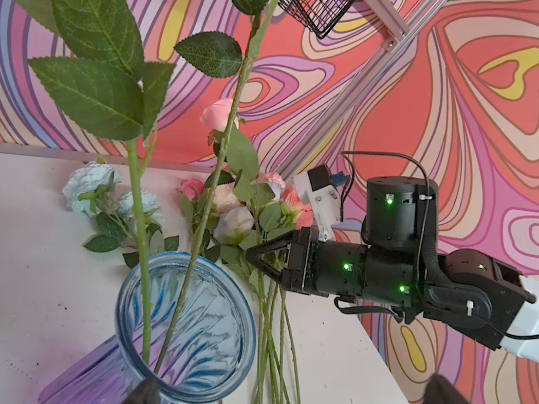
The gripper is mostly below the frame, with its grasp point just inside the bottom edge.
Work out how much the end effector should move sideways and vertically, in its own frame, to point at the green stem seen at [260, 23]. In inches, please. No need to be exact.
Go 1 inch left and 3 inches up.

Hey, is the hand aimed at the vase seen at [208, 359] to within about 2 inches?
No

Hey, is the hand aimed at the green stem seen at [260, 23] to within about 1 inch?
No

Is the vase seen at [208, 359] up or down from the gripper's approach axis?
The gripper should go down.

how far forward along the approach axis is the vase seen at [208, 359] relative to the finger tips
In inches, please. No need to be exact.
5 inches along the approach axis.

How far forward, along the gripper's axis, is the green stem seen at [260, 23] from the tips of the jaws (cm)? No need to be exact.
Something like 19 centimeters.

